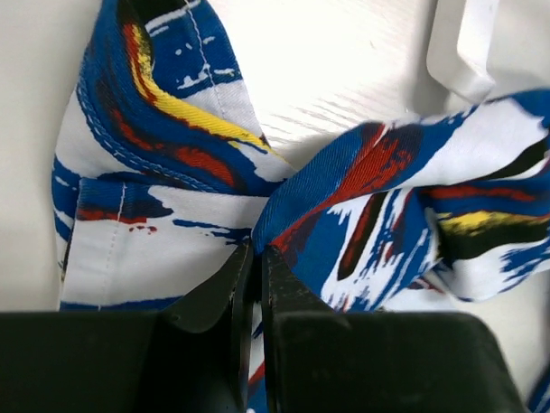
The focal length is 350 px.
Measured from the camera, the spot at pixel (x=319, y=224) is 16.1 cm away.
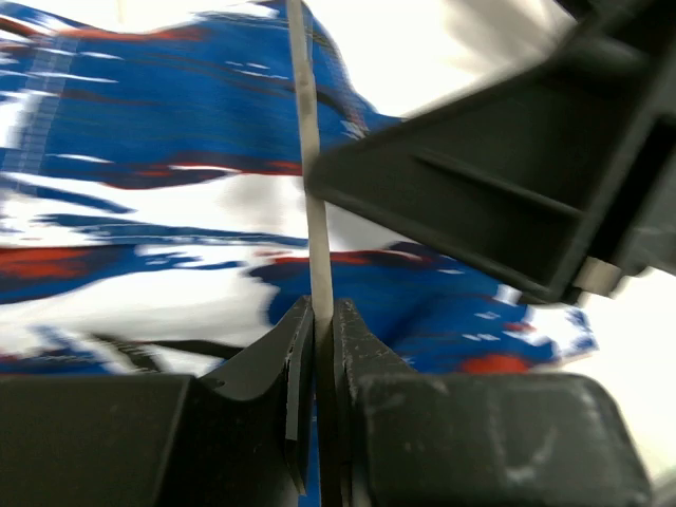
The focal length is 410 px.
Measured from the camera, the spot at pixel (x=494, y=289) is 29.4 cm away.
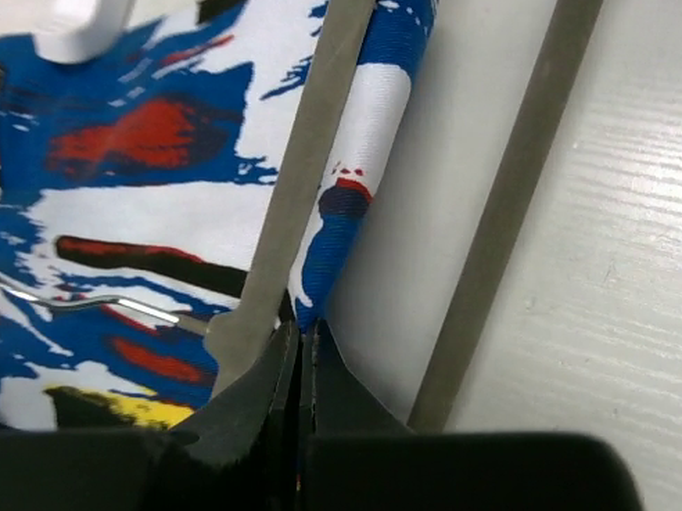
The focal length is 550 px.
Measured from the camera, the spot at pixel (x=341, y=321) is 20.0 cm away.
